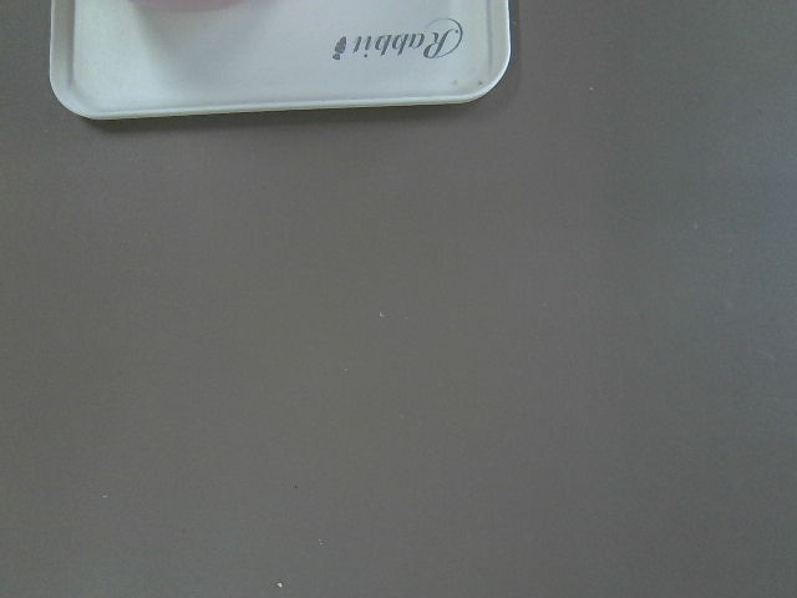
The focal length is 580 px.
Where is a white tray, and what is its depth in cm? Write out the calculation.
Position in the image: (279, 55)
Edges: (49, 59), (509, 59)
Span in the image = 509 − 49 = 460 px
Real span ≈ 31.1 cm
Depth = focal length × real span / span in the image = 580 × 31.1 / 460 = 39.2 cm
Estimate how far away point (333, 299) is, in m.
0.378
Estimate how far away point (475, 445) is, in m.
0.366
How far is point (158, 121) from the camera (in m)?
0.393
